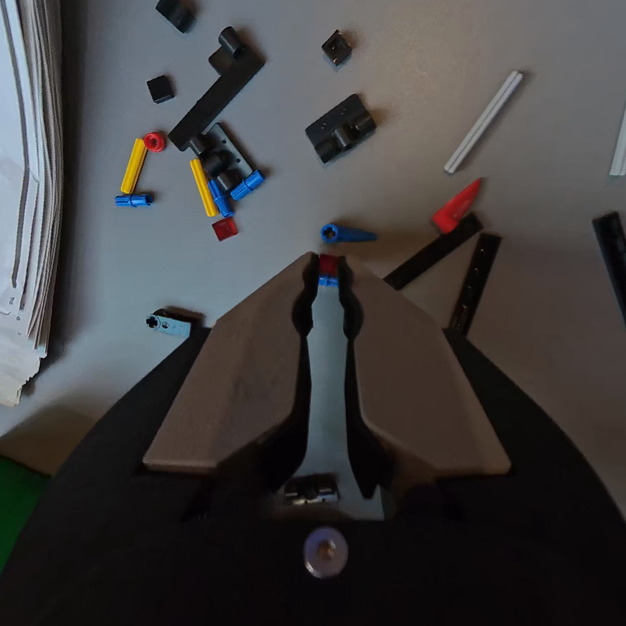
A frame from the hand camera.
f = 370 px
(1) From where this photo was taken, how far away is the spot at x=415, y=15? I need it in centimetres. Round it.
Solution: 13cm
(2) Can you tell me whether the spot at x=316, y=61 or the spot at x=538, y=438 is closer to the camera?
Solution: the spot at x=538, y=438
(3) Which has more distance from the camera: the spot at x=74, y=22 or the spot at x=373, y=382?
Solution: the spot at x=74, y=22
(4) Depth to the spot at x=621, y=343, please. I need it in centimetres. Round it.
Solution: 15cm
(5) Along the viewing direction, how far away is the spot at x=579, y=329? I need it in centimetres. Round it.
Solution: 15cm
